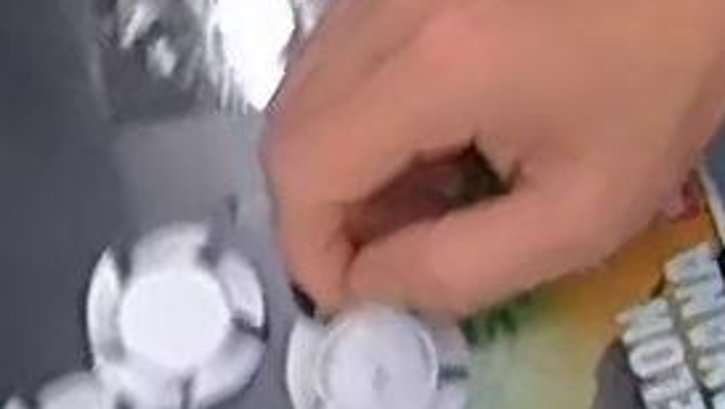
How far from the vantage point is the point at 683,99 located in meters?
0.372

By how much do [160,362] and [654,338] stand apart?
0.378 feet

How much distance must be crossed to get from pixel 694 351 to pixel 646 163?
0.195 feet

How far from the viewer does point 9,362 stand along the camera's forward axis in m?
0.419

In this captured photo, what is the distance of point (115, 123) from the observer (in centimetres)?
43.4

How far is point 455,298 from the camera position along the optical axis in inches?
15.24

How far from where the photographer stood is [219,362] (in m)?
0.408

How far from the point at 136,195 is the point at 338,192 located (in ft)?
0.244

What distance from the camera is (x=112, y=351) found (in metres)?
0.408

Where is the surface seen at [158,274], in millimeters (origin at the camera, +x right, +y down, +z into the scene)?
(-48, 16, 412)

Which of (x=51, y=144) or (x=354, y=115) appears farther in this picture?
(x=51, y=144)

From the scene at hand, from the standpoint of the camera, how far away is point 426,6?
1.229 ft

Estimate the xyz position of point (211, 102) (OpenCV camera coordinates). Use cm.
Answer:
(-3.8, -2.5, 43.6)

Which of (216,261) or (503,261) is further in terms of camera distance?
(216,261)

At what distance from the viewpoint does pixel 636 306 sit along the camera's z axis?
0.416m

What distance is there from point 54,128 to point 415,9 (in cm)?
10.7

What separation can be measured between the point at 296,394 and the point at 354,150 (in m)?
0.067

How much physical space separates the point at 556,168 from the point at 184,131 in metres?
0.102

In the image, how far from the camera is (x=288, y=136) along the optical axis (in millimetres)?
389

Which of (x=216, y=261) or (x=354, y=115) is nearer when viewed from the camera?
(x=354, y=115)

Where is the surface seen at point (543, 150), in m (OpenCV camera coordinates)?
(0.039, -0.012, 0.379)
